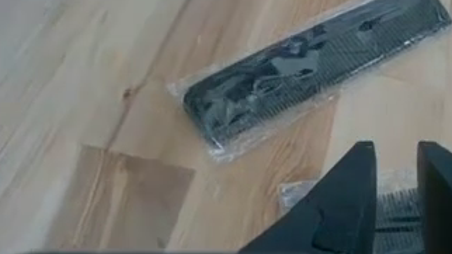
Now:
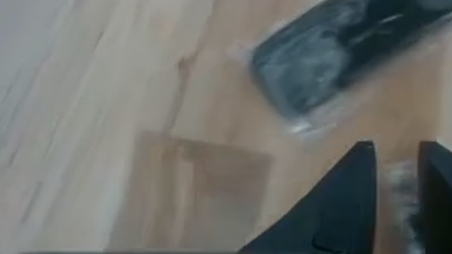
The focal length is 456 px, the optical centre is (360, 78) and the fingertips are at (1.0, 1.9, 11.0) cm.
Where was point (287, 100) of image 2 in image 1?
[211, 129]
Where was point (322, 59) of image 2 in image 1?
[243, 99]
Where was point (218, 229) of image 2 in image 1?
[143, 228]
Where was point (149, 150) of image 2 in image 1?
[91, 162]
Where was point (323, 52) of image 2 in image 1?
[245, 94]
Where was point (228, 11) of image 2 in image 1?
[171, 55]
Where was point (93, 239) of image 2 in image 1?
[32, 233]
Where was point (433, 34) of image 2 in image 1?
[331, 88]
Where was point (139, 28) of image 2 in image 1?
[93, 62]
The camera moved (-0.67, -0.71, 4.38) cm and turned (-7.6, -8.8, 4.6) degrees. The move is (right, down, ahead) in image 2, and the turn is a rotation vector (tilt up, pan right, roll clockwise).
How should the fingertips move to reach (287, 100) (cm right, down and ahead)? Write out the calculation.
Same point in image 1: (211, 129)
Lens distortion: small
Without the rotation = (211, 129) rotated by (7.6, 8.8, -4.6) degrees = (288, 76)
Parallax in y = 76 − 100 = -24 px
Pixels from centre = 76 − 78 = -2 px
Depth = (focal length × move down − pixels from centre × move ahead) / parallax = (456 × (-0.71) − (-2) × 4.38) / (-24) = (-323.76 − (-8.76)) / (-24) = -315 / (-24) = 13.1 cm
Right of the camera = (x − centre x) × depth / focal length = (287 − 360) × 13.1 / 456 = -2.1 cm
Down from the camera = (y − centre y) × depth / focal length = (100 − 78) × 13.1 / 456 = 0.6 cm
Offset = (right, down, depth) − fingertips = (-2.1, 0.6, 13.1) − (1.0, 1.9, 11.0) = (-3.1, -1.3, 2.1) cm
Is that point where the fingertips would close? no
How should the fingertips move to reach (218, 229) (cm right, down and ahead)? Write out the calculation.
Same point in image 1: (143, 228)
Lens distortion: small
Without the rotation = (143, 228) rotated by (7.6, 8.8, -4.6) degrees = (238, 170)
Parallax in y = 170 − 229 = -59 px
Pixels from centre = 170 − 78 = 92 px
Depth = (focal length × move down − pixels from centre × move ahead) / parallax = (456 × (-0.71) − 92 × 4.38) / (-59) = (-323.76 − 402.96) / (-59) = -726.72 / (-59) = 12.3 cm
Right of the camera = (x − centre x) × depth / focal length = (218 − 360) × 12.3 / 456 = -3.8 cm
Down from the camera = (y − centre y) × depth / focal length = (229 − 78) × 12.3 / 456 = 4.1 cm
Offset = (right, down, depth) − fingertips = (-3.8, 4.1, 12.3) − (1.0, 1.9, 11.0) = (-4.8, 2.2, 1.3) cm
Is that point where the fingertips would close? no
